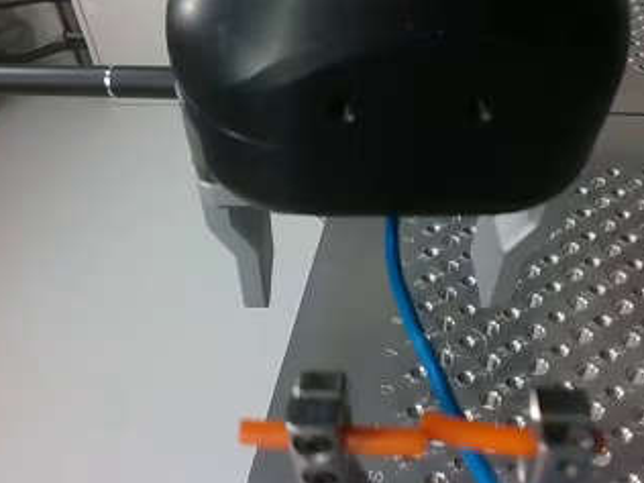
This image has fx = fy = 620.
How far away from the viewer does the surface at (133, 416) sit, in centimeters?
The camera is 106.6 centimeters from the surface at (133, 416).
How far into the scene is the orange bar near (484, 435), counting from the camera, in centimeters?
Close to 6.8 centimeters.
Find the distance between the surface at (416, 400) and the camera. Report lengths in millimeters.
It's 260 millimeters away.
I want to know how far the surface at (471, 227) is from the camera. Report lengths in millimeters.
Its depth is about 339 millimeters.
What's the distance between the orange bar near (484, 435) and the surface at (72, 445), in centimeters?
Somewhere around 110.3 centimeters.
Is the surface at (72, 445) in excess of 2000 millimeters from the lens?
no
